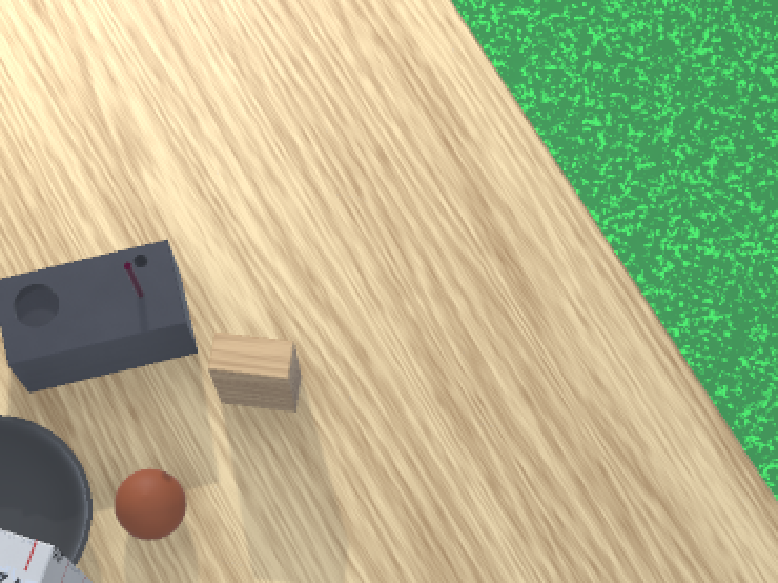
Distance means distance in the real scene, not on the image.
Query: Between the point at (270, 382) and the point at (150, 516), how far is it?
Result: Roughly 3.9 inches
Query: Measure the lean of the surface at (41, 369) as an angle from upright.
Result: Roughly 0°
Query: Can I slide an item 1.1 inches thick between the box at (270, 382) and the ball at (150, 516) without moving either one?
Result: Yes
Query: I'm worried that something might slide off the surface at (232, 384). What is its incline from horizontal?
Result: Roughly 90°
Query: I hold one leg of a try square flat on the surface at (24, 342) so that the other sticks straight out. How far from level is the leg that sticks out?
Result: Roughly 90°
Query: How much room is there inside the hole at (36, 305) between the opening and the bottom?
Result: Roughly 0.3 inches
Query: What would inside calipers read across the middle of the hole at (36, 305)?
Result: Roughly 1.0 inches
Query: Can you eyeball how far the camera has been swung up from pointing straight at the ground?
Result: Roughly 21°
